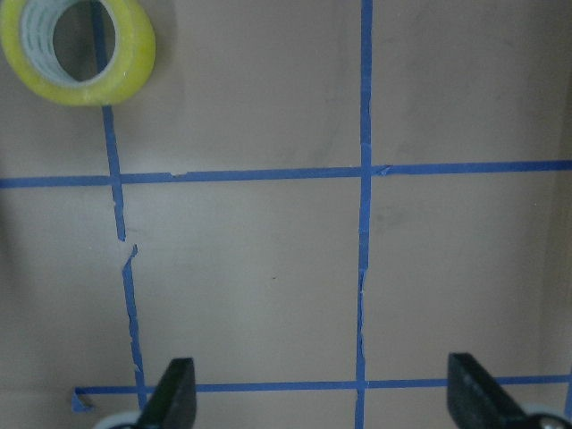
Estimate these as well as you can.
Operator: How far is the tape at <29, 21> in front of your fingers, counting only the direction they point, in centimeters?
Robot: 20.4
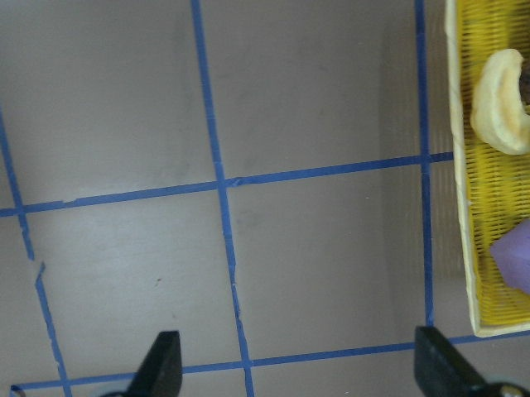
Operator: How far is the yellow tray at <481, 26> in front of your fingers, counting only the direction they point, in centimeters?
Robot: 27.2
